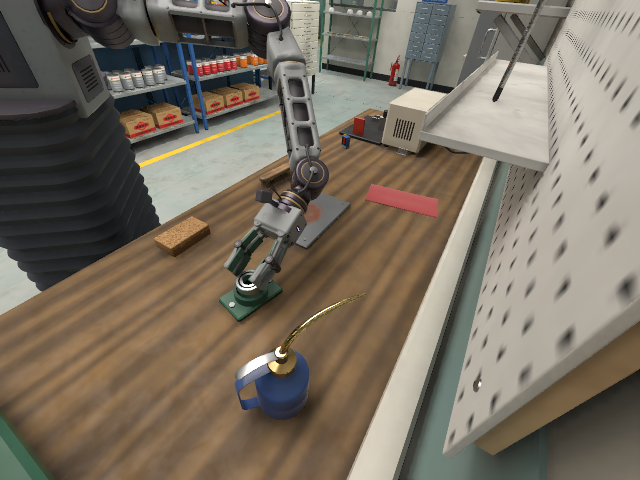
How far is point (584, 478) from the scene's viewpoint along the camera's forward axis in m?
0.099

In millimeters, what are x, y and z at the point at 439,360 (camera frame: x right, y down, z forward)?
(192, 193, 463)

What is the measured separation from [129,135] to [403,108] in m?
2.752

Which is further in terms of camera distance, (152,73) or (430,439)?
(152,73)

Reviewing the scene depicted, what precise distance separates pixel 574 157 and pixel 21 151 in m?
0.919

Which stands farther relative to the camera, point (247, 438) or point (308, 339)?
point (308, 339)

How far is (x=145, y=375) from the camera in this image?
463 mm

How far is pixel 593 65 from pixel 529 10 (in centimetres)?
66.8

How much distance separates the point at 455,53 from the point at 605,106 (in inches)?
251.91

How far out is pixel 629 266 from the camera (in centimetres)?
7.8

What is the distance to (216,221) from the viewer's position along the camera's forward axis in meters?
0.772

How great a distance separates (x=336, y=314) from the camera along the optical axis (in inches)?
22.56

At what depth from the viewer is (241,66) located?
3.598 meters

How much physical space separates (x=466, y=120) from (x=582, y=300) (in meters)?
0.235

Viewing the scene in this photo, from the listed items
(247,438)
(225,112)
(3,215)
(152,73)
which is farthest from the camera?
(225,112)

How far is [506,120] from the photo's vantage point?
0.285m

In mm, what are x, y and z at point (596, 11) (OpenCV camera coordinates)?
(290, -240, 303)

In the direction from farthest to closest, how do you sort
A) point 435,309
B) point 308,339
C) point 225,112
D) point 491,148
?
1. point 225,112
2. point 308,339
3. point 435,309
4. point 491,148

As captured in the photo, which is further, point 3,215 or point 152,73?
point 152,73

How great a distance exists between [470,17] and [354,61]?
209.0 cm

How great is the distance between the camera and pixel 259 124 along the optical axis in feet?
12.125

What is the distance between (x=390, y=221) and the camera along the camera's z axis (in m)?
0.821

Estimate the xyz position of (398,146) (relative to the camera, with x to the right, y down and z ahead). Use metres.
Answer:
(0.322, -0.383, 1.183)
